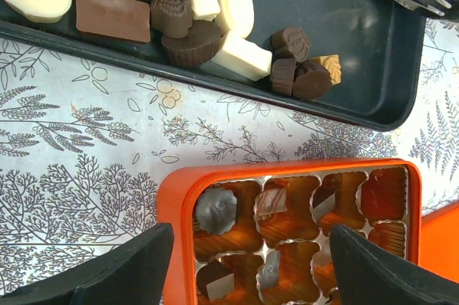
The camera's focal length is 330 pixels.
Is the black tray at x=368, y=31 less or more of a hazard to an arm working on the left side of the view than to one on the right?
Options: less | more
=> less
If the camera swivels sideways, in which direction, left or right, does the orange compartment box at x=389, y=195 get centred before it is lost?
Options: left | right
=> right
